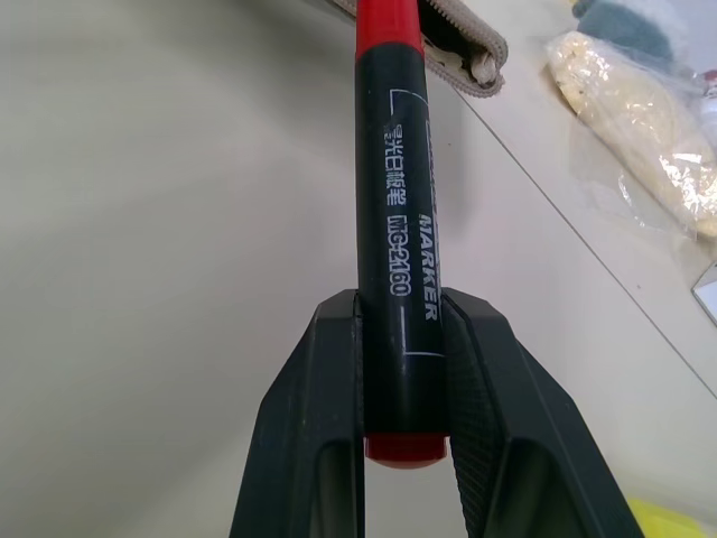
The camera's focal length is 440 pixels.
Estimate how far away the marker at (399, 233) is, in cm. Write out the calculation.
Actual span ≈ 1.6 cm
Edge pixels: (357, 235), (435, 232)
Span in the image = √((435 - 357)² + (235 - 232)²) = 78 px
Depth = focal length × actual span / span in the image = 440 × 1.6 / 78 = 9.0 cm
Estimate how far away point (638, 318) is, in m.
0.251
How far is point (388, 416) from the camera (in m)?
0.079
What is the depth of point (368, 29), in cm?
11.1
